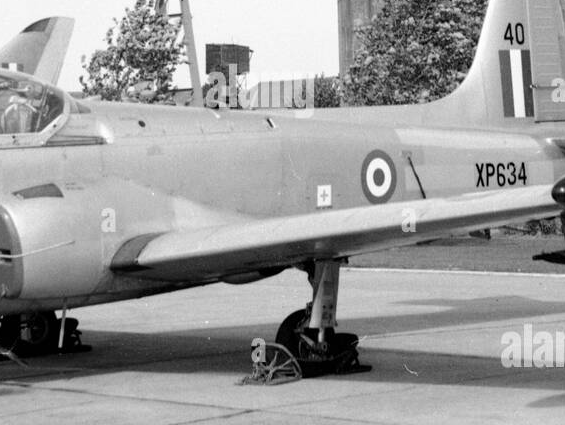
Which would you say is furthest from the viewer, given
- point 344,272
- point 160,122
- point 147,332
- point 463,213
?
point 344,272

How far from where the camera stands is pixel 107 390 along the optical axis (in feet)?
42.0

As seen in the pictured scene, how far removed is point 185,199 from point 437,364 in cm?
300

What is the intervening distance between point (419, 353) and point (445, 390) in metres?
2.64

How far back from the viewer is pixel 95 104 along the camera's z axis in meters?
13.4

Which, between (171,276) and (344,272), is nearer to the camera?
(171,276)

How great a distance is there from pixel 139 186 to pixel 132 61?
40.9 meters

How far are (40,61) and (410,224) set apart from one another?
999 centimetres

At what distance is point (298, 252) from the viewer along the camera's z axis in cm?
1242

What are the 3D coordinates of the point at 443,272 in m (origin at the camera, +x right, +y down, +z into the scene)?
(2.97, 1.10, 26.25)

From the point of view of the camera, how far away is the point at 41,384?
43.5 ft

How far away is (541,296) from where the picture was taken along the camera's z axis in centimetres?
2086

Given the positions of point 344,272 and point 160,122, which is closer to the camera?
point 160,122

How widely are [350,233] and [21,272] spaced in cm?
280

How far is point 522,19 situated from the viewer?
17915 mm

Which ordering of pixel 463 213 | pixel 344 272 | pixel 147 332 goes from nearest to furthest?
pixel 463 213, pixel 147 332, pixel 344 272

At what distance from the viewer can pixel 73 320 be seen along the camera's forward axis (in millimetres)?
15738

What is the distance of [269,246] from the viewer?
12047mm

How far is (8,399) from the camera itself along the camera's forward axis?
40.5 feet

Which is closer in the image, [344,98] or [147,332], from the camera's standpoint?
[147,332]

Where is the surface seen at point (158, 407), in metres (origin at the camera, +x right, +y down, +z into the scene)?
(-1.02, 1.60, 11.73)

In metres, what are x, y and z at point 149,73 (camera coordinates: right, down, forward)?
(-5.03, -5.25, 53.13)

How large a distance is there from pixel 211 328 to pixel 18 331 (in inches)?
130
